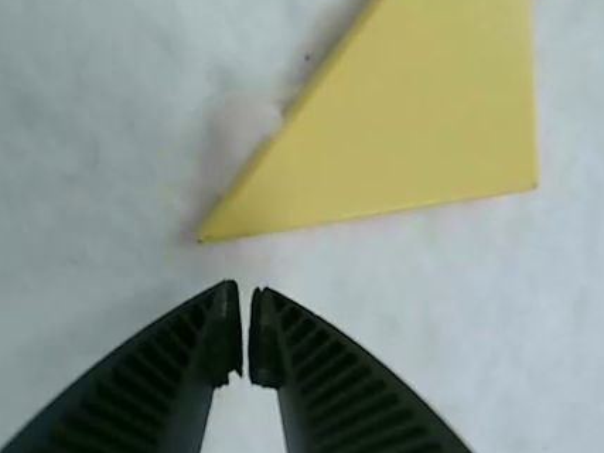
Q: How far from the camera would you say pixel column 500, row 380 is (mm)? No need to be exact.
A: 155
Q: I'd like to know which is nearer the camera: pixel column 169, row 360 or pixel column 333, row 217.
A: pixel column 169, row 360
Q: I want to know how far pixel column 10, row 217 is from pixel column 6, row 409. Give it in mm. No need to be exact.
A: 41
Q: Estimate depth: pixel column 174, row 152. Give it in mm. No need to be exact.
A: 131
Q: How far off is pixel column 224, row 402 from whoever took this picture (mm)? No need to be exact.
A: 142
